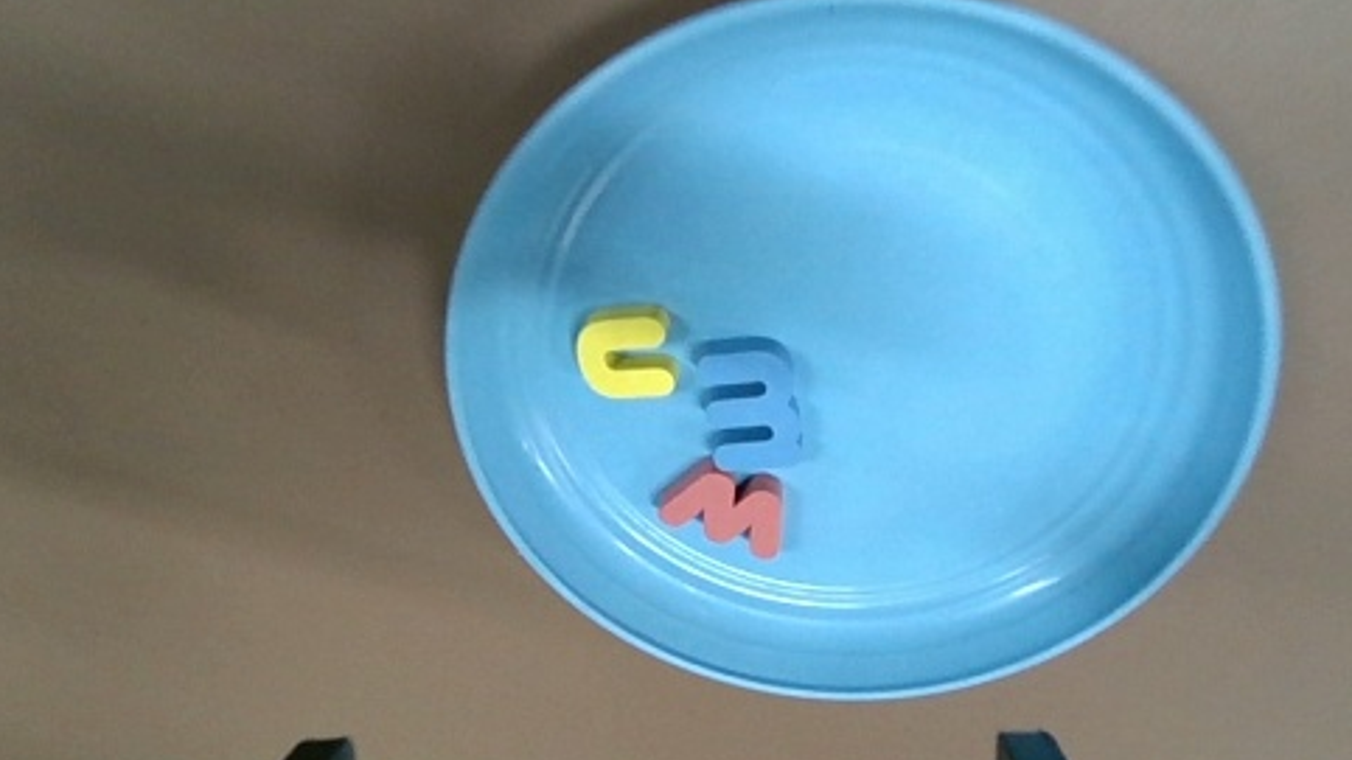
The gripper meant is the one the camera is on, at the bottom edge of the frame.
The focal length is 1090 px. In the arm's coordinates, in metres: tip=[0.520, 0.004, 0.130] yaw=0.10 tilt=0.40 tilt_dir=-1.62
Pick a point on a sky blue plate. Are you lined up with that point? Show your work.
Sky blue plate: pixel (1028, 239)
Going straight down, the gripper lands at: (734, 348)
Gap right in the image: about 0.070 m
Gap up in the image: about 0.029 m
Image right, in the arm's axes = (cos(yaw), sin(yaw)) = (cos(0.10), sin(0.10)) = (0.995, 0.100)
Image up, in the arm's axes = (-sin(yaw), cos(yaw)) = (-0.100, 0.995)
Move = gap right * image right + gap up * image up = 0.070 * (0.995, 0.100) + 0.029 * (-0.100, 0.995) = (0.067, 0.036) m
Target = tip + move = (0.520, 0.004) + (0.067, 0.036) = (0.587, 0.040) m
Length of the move = sqrt(0.067^2 + 0.036^2) = 0.076 m
Lined up (within 0.02 m)? 0.076 >= 0.02, so no
